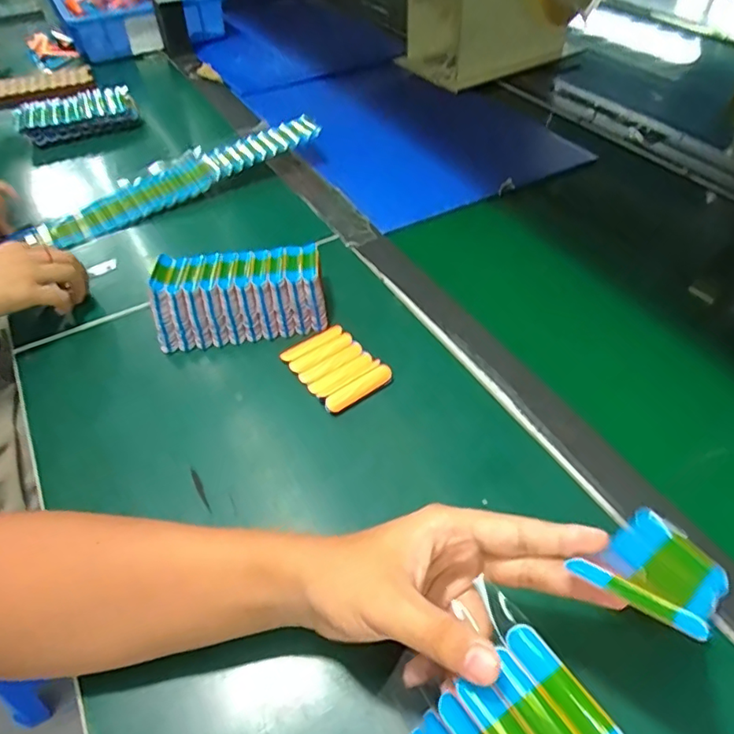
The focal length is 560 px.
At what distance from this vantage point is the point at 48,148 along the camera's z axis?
2.549 ft

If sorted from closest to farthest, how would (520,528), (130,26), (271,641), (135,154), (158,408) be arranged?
1. (520,528)
2. (271,641)
3. (158,408)
4. (135,154)
5. (130,26)

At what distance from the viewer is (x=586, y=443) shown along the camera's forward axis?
0.539 metres

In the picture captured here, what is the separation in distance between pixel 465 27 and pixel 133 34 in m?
0.561

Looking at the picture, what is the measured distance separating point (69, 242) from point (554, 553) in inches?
23.70

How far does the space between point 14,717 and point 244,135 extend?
986 mm

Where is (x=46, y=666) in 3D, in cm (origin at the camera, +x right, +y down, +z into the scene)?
(-17.9, 16.7, 31.1)

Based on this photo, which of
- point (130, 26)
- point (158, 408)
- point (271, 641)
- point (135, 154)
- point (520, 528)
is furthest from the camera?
point (130, 26)

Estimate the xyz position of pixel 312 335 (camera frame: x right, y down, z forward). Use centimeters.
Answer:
(-5.1, -3.0, 52.3)

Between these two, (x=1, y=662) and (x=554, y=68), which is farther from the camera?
(x=554, y=68)

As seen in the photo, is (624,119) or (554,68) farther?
(554,68)

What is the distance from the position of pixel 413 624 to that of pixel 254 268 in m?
0.367

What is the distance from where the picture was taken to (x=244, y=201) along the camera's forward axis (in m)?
0.703

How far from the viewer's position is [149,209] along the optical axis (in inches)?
26.45

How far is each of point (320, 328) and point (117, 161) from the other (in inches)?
19.33

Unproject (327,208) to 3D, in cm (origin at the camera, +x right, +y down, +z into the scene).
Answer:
(-4.8, -19.2, 67.6)

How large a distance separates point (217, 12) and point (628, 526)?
1186 millimetres

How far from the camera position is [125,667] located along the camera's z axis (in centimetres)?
32.6

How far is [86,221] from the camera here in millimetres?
652

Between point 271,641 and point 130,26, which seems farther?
point 130,26

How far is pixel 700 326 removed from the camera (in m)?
0.834

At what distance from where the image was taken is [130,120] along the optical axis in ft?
2.591

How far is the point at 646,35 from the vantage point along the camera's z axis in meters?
1.191
